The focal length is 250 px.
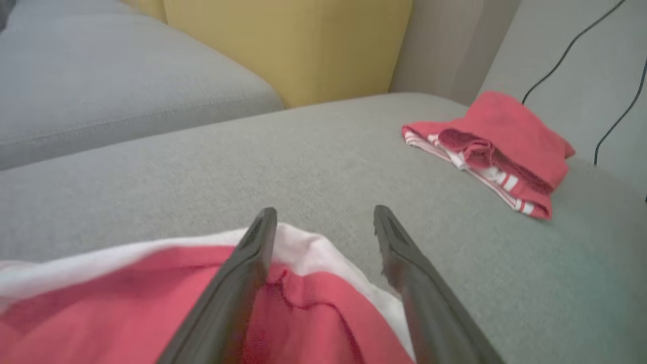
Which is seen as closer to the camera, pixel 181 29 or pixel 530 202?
pixel 530 202

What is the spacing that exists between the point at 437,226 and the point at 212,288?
0.192 metres

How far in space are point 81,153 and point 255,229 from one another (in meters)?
0.270

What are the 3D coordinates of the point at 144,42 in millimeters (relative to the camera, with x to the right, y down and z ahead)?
(-471, -397, 623)

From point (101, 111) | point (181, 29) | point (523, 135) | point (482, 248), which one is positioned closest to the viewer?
point (482, 248)

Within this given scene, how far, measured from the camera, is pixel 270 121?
1.107 feet

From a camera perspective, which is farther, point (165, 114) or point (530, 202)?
point (165, 114)

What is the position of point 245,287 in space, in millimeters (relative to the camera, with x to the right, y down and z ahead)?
(-23, 28, 73)

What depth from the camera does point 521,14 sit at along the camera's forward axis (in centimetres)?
63.9

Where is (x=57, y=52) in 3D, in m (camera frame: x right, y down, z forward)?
(-0.588, -0.310, 0.501)

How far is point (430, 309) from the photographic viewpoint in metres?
0.062

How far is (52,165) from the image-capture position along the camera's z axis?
220 millimetres

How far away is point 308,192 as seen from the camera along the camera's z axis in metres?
0.219

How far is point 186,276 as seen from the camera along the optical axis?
9.4 cm

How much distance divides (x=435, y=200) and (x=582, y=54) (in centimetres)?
77.1

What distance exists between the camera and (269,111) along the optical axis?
0.555 m

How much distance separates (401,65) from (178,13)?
0.948m

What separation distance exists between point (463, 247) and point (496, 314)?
0.052 meters

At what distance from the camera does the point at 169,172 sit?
22.3 cm

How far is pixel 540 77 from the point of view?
0.678 metres

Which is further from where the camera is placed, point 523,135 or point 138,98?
point 138,98

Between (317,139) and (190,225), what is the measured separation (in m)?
0.176

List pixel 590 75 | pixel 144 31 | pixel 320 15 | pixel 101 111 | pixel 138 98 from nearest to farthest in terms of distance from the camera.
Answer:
pixel 101 111 → pixel 138 98 → pixel 320 15 → pixel 590 75 → pixel 144 31
